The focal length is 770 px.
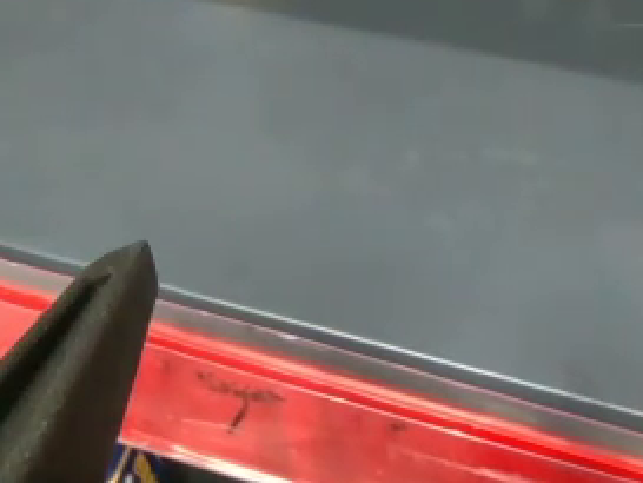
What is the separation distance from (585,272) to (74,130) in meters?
0.16

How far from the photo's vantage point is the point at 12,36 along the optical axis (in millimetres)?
288

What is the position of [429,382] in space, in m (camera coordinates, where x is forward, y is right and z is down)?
(0.185, 0.026, 0.034)

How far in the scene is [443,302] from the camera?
0.20m

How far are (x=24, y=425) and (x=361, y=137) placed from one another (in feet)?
0.57

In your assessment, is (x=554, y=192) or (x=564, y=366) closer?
(x=564, y=366)

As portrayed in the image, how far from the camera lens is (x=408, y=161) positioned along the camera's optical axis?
237 millimetres

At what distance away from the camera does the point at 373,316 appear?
0.648 ft

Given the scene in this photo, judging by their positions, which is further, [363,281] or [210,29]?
[210,29]

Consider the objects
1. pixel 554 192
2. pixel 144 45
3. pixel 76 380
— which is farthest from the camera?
pixel 144 45

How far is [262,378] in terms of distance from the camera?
0.19 meters

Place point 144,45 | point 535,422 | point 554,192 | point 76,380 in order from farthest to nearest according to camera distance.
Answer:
point 144,45 → point 554,192 → point 535,422 → point 76,380

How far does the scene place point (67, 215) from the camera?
0.23 m

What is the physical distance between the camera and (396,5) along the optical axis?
11.71 inches

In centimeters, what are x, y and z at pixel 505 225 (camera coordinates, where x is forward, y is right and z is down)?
(21.8, 5.2, -0.5)

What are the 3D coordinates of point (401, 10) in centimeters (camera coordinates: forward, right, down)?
(29.6, 3.0, -8.6)

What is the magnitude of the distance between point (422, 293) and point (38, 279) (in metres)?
0.10

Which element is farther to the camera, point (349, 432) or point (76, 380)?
point (349, 432)

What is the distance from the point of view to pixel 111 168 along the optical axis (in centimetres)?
23.9

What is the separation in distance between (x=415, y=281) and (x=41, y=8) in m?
0.18

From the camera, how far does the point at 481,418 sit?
179mm

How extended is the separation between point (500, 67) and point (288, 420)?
147 mm

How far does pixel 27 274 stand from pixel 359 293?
87 mm
